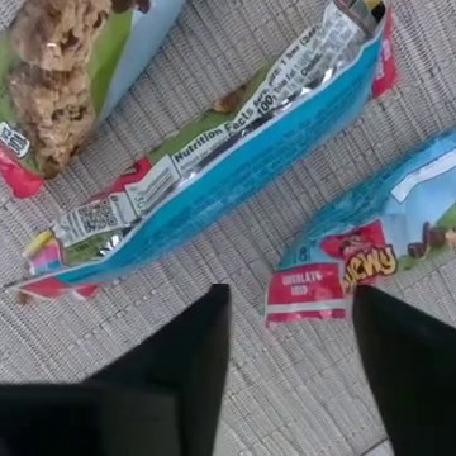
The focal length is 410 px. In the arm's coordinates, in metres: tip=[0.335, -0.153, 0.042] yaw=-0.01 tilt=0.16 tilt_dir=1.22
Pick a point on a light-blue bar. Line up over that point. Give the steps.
Light-blue bar: at (442, 190)
Spot straight below the gripper: (274, 251)
Offset right in the picture ~ 0.057 m
Offset up in the picture ~ 0.025 m
Picture right, in the arm's axes = (cos(yaw), sin(yaw)) = (cos(-0.01), sin(-0.01)) = (1.000, -0.010)
Picture up, in the arm's axes = (-sin(yaw), cos(yaw)) = (0.010, 1.000)
Move = offset right * picture right + offset up * picture up = 0.057 * (1.000, -0.010) + 0.025 * (0.010, 1.000) = (0.057, 0.024) m
Goal = tip + move = (0.335, -0.153) + (0.057, 0.024) = (0.392, -0.129) m
Distance to move = sqrt(0.057**2 + 0.024**2) = 0.062 m
Lined up before moving (within 0.02 m)? 0.062 >= 0.02, so no
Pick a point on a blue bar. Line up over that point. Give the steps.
Blue bar: at (228, 141)
Spot straight below the gripper: (274, 251)
Offset right in the picture ~ -0.017 m
Offset up in the picture ~ 0.041 m
Picture right, in the arm's axes = (cos(yaw), sin(yaw)) = (cos(-0.01), sin(-0.01)) = (1.000, -0.010)
Picture up, in the arm's axes = (-sin(yaw), cos(yaw)) = (0.010, 1.000)
Move = offset right * picture right + offset up * picture up = -0.017 * (1.000, -0.010) + 0.041 * (0.010, 1.000) = (-0.017, 0.041) m
Goal = tip + move = (0.335, -0.153) + (-0.017, 0.041) = (0.318, -0.112) m
Distance to move = sqrt((-0.017)**2 + 0.041**2) = 0.044 m
Lined up before moving (within 0.02 m)? 0.044 >= 0.02, so no
